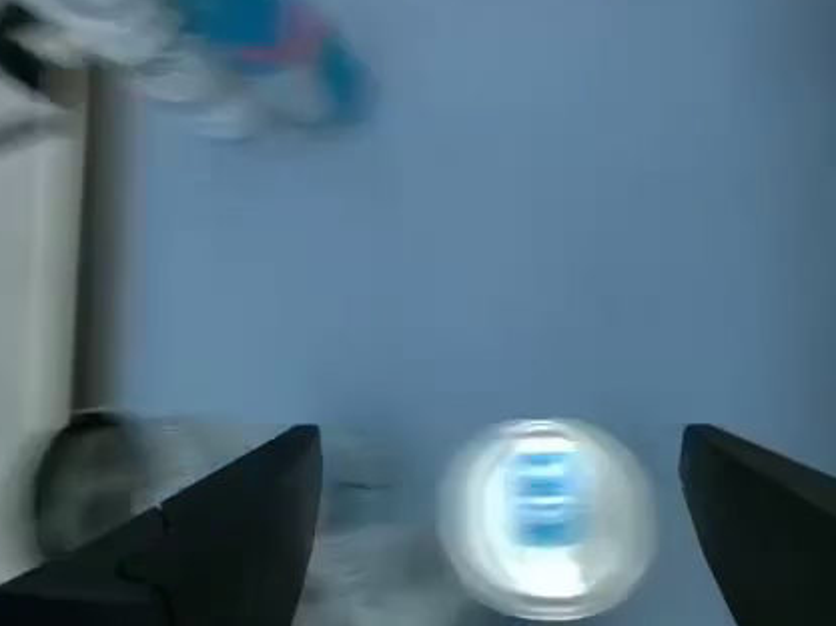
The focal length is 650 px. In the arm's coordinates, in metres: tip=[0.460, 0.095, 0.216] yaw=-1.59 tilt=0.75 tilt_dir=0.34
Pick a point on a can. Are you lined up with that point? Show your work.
Can: at (546, 518)
Where the gripper would land if lowered straight down: (559, 494)
Offset right in the image ~ -0.004 m
Offset up in the image ~ -0.006 m
Image right, in the arm's axes = (cos(yaw), sin(yaw)) = (cos(-1.59), sin(-1.59)) = (-0.019, -1.000)
Image up, in the arm's axes = (-sin(yaw), cos(yaw)) = (1.000, -0.019)
Move = offset right * image right + offset up * image up = -0.004 * (-0.019, -1.000) + (-0.006) * (1.000, -0.019) = (-0.006, 0.004) m
Target = tip + move = (0.460, 0.095) + (-0.006, 0.004) = (0.454, 0.099) m
Distance to move = sqrt((-0.006)**2 + 0.004**2) = 0.007 m
Lined up (within 0.02 m)? 0.007 < 0.02, so yes
